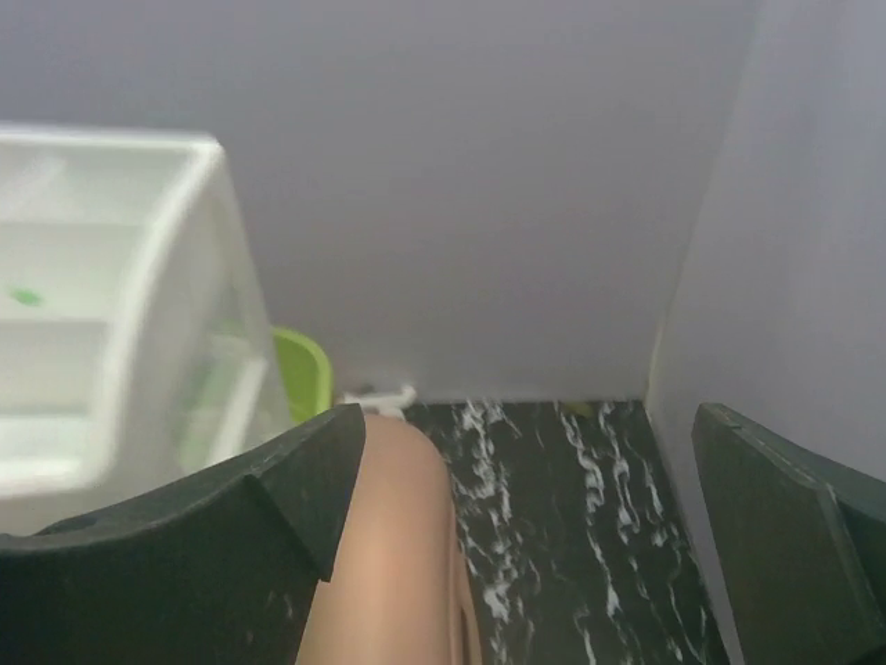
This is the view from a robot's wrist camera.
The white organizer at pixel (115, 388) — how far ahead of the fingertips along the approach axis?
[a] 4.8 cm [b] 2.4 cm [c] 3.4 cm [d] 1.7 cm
c
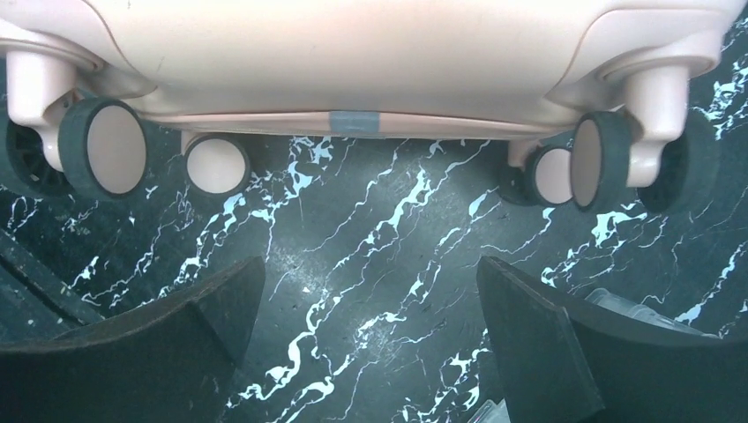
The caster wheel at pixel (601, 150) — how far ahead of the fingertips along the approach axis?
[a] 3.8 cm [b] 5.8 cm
b
